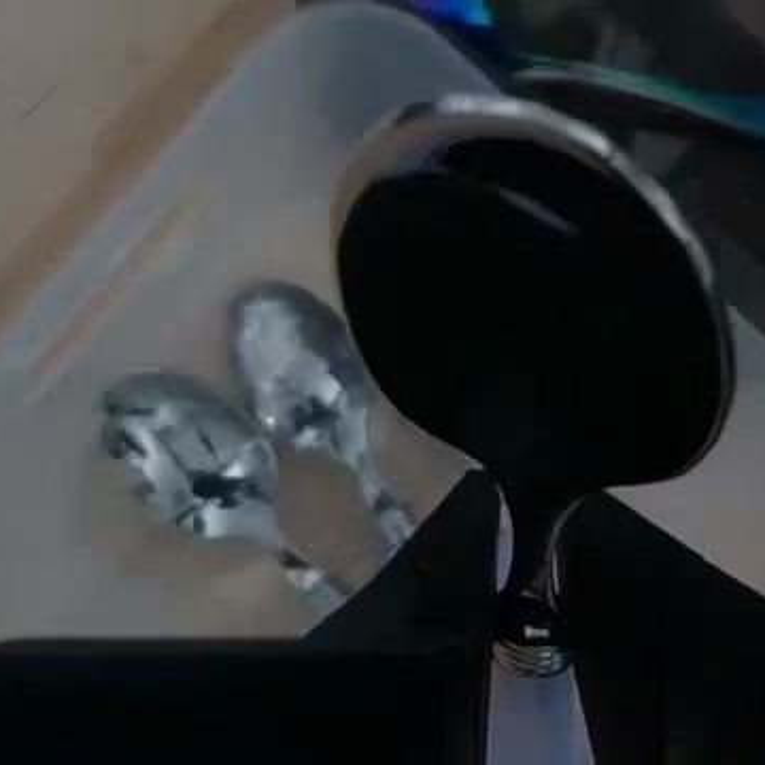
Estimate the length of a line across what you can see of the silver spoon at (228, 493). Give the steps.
Real size: about 2.9 cm
Opposite edges: (188, 531), (272, 453)
Apparent size = sqrt((272 - 188)^2 + (531 - 453)^2) = 115 px
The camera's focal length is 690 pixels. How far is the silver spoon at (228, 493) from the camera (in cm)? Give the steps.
Distance = focal length * real size / apparent size = 690 * 2.9 / 115 = 17.4 cm
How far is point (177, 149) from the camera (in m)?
0.186
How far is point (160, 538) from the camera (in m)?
0.182
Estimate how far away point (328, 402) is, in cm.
19.3
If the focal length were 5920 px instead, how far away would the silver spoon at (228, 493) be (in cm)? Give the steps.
Distance = focal length * real size / apparent size = 5920 * 2.9 / 115 = 149.3 cm
